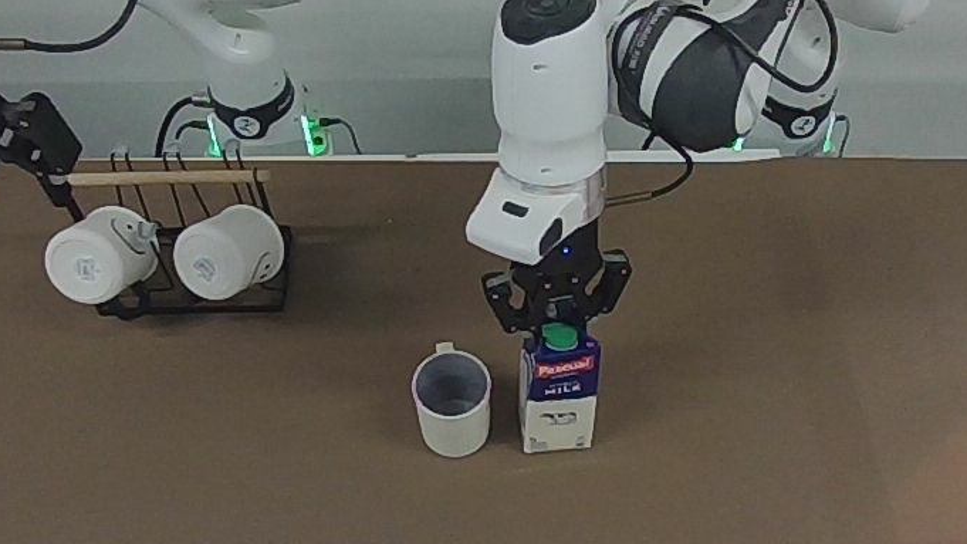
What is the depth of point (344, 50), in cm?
182.0
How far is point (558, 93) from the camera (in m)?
0.616
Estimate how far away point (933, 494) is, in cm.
95.3
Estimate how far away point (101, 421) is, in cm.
99.0
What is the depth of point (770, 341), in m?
1.075
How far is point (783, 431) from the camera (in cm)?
99.9
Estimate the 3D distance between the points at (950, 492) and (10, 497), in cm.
101.7
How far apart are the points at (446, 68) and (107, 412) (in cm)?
112.5
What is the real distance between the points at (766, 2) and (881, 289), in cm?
57.5
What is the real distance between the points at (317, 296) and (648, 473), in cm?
46.8
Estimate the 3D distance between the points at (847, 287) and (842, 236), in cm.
8.9
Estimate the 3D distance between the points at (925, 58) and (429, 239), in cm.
133.0
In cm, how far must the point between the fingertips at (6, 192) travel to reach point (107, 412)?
36.3
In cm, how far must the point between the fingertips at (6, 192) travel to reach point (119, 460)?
36.6
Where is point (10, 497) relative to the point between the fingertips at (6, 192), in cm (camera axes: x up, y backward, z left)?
-29.1, -23.1, 13.4
